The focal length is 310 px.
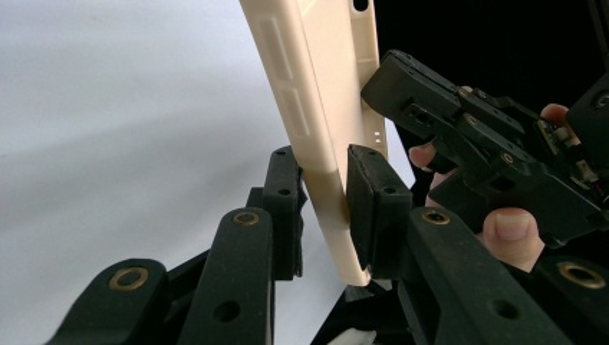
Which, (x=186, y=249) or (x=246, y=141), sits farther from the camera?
(x=246, y=141)

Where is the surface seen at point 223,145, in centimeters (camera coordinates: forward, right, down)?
(22.3, -5.8, -1.9)

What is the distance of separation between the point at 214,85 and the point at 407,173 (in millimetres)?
362

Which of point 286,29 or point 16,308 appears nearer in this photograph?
point 286,29

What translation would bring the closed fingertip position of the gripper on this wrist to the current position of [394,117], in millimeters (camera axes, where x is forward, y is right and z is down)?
(35, 33, -28)

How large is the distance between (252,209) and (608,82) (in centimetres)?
18.1

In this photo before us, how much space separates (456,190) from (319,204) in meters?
0.099

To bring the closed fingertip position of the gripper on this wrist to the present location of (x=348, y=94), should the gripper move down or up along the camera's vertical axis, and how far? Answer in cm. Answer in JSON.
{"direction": "up", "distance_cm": 3.4}

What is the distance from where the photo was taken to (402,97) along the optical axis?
0.459ft

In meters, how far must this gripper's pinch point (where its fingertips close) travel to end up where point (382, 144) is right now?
0.080

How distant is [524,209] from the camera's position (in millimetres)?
140

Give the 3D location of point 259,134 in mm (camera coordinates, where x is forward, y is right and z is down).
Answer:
(255, -37, -31)

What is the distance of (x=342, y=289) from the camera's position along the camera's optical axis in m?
0.299

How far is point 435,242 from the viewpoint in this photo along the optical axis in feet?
0.206

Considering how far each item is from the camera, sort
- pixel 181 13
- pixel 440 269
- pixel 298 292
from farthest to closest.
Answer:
pixel 298 292, pixel 181 13, pixel 440 269

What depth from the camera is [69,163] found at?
14.7cm

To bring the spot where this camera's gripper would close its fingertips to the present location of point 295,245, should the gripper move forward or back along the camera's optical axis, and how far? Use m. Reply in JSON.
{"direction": "back", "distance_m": 0.025}

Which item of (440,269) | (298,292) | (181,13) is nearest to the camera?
(440,269)

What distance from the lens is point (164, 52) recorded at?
0.659ft

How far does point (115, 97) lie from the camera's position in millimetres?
171

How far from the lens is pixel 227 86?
0.782ft

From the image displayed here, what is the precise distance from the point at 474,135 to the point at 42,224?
19.3 centimetres

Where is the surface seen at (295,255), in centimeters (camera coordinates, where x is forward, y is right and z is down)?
(8.9, -0.3, 2.3)

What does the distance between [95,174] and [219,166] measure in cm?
7.7

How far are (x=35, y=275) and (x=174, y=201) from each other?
0.071 metres

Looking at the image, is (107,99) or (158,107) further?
(158,107)

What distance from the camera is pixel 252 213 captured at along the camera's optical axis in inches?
2.95
